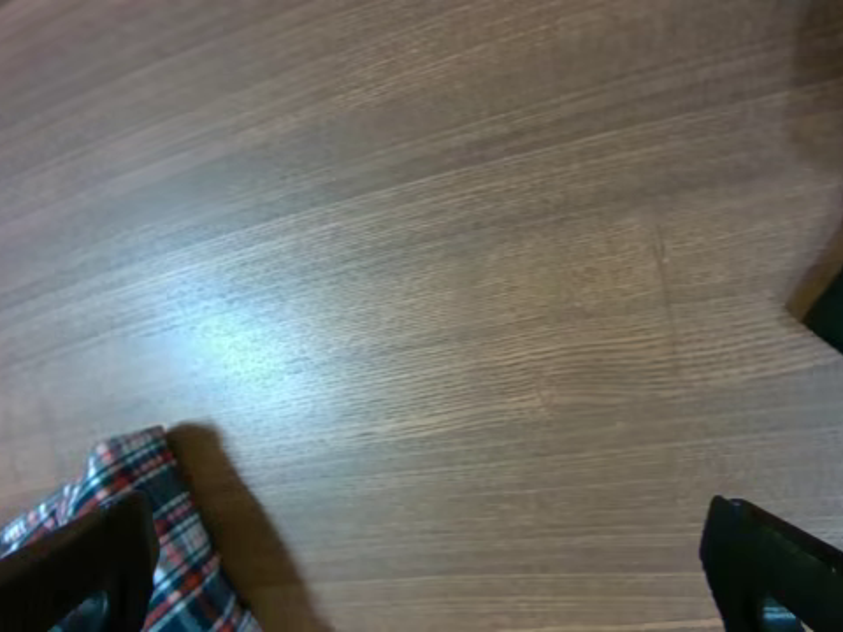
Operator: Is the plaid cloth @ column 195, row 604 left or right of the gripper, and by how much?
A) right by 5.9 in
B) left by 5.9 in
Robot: B
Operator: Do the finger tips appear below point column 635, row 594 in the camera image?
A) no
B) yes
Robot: A
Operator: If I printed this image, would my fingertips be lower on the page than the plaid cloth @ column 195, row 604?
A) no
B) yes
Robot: A
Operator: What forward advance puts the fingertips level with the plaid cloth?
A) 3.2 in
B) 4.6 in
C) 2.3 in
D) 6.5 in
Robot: D
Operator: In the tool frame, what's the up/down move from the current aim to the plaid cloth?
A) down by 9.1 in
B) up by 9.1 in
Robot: A
